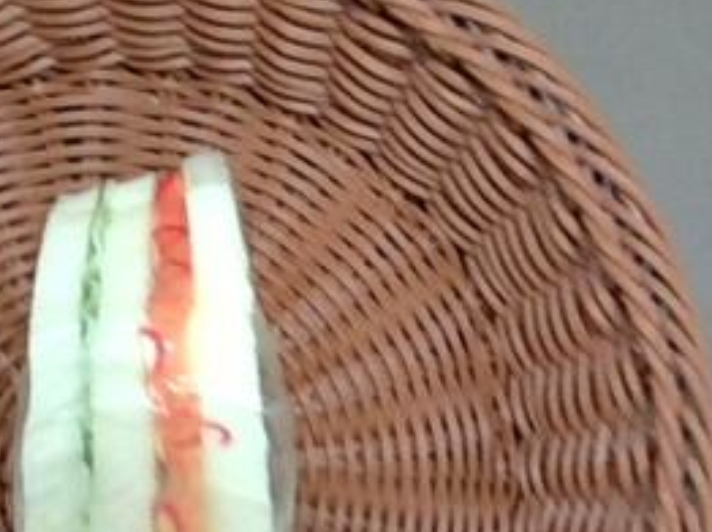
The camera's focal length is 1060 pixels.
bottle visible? No
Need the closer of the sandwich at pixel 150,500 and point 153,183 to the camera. The sandwich at pixel 150,500
